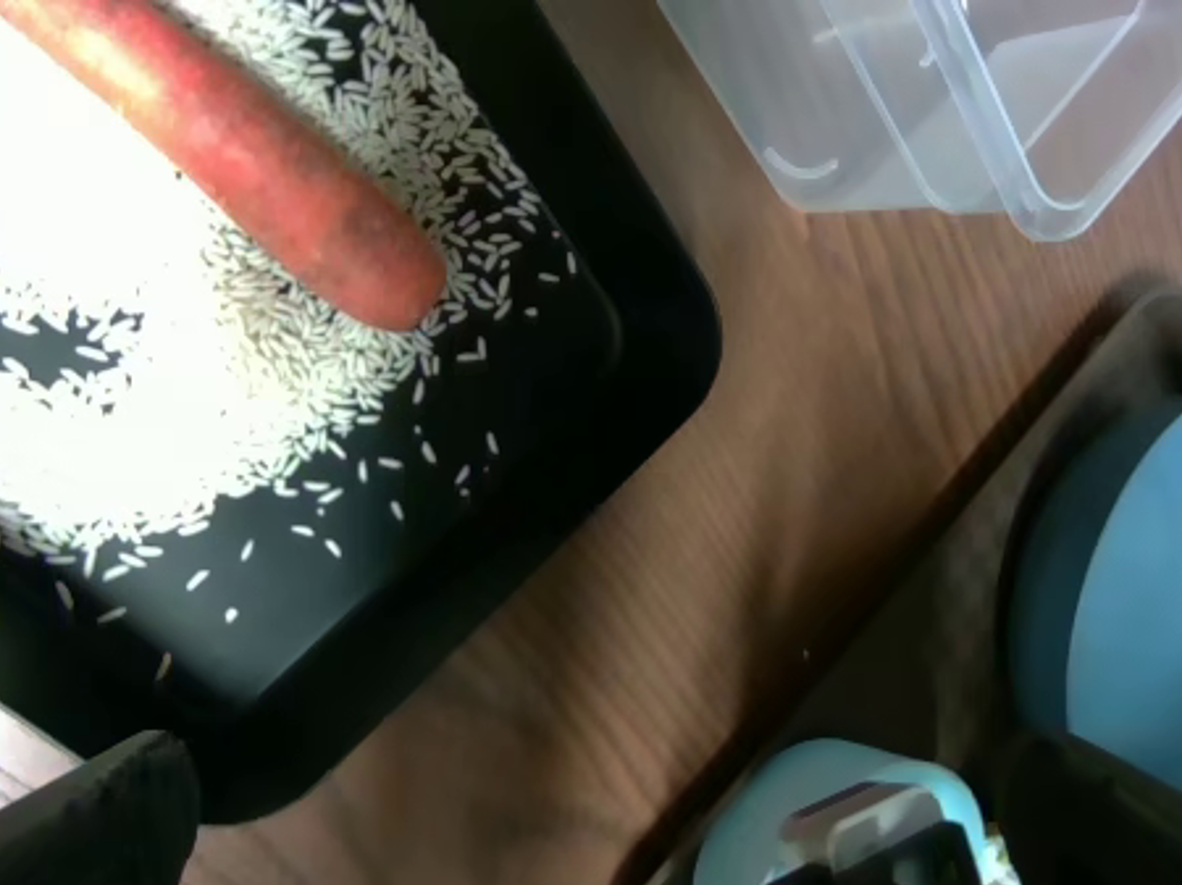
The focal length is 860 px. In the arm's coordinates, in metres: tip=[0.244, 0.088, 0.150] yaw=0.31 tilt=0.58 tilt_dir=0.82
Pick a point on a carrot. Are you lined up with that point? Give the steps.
Carrot: pixel (211, 116)
Where the gripper would land: (308, 501)
Gap right in the picture: about -0.021 m
Gap up in the picture: about 0.091 m
Picture right, in the arm's axes = (cos(yaw), sin(yaw)) = (cos(0.31), sin(0.31)) = (0.952, 0.305)
Picture up, in the arm's axes = (-sin(yaw), cos(yaw)) = (-0.305, 0.952)
Move = gap right * picture right + gap up * picture up = -0.021 * (0.952, 0.305) + 0.091 * (-0.305, 0.952) = (-0.048, 0.080) m
Goal = tip + move = (0.244, 0.088) + (-0.048, 0.080) = (0.196, 0.168) m
Length of the move = sqrt((-0.048)^2 + 0.080^2) = 0.093 m
Lined up (within 0.02 m)? 0.093 >= 0.02, so no
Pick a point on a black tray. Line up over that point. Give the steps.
Black tray: pixel (282, 686)
Where the gripper would land: (308, 501)
Gap right in the picture: about -0.010 m
Gap up in the picture: about -0.051 m
Picture right, in the arm's axes = (cos(yaw), sin(yaw)) = (cos(0.31), sin(0.31)) = (0.952, 0.305)
Picture up, in the arm's axes = (-sin(yaw), cos(yaw)) = (-0.305, 0.952)
Move = gap right * picture right + gap up * picture up = -0.010 * (0.952, 0.305) + (-0.051) * (-0.305, 0.952) = (0.006, -0.052) m
Goal = tip + move = (0.244, 0.088) + (0.006, -0.052) = (0.250, 0.036) m
Length of the move = sqrt(0.006^2 + (-0.052)^2) = 0.052 m
Lined up to begin with (within 0.02 m)? 0.052 >= 0.02, so no
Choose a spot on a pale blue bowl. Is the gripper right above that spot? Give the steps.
Pale blue bowl: pixel (1167, 552)
Where the gripper would land: (308, 501)
Gap right in the picture: about 0.415 m
Gap up in the picture: about -0.066 m
Picture right, in the arm's axes = (cos(yaw), sin(yaw)) = (cos(0.31), sin(0.31)) = (0.952, 0.305)
Picture up, in the arm's axes = (-sin(yaw), cos(yaw)) = (-0.305, 0.952)
Move = gap right * picture right + gap up * picture up = 0.415 * (0.952, 0.305) + (-0.066) * (-0.305, 0.952) = (0.415, 0.064) m
Goal = tip + move = (0.244, 0.088) + (0.415, 0.064) = (0.659, 0.152) m
Length of the move = sqrt(0.415^2 + 0.064^2) = 0.420 m
Lined up (within 0.02 m)? 0.420 >= 0.02, so no
